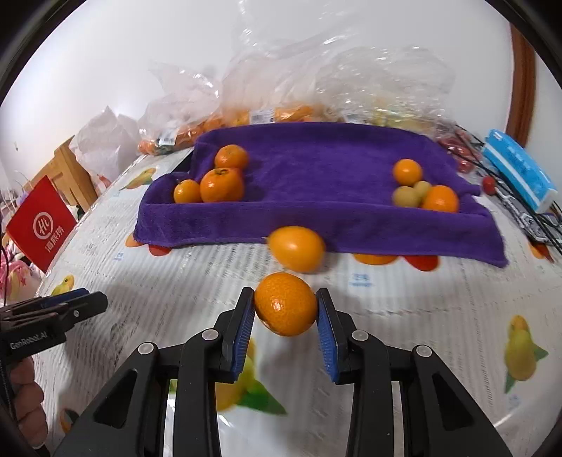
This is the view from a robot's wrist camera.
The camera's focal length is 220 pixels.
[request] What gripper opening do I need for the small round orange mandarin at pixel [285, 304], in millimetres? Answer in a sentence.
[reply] The small round orange mandarin at pixel [285, 304] is approximately 34mm in width.
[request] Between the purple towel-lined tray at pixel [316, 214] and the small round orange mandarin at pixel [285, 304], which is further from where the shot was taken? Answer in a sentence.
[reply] Out of the small round orange mandarin at pixel [285, 304] and the purple towel-lined tray at pixel [316, 214], the one further from the camera is the purple towel-lined tray.
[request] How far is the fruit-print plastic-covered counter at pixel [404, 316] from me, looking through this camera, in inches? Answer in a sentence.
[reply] The estimated depth of the fruit-print plastic-covered counter at pixel [404, 316] from the camera is 5.0in.
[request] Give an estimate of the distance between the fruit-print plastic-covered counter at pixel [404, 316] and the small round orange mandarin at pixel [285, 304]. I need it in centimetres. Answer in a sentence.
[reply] As the crow flies, the fruit-print plastic-covered counter at pixel [404, 316] to the small round orange mandarin at pixel [285, 304] is 9.0cm.
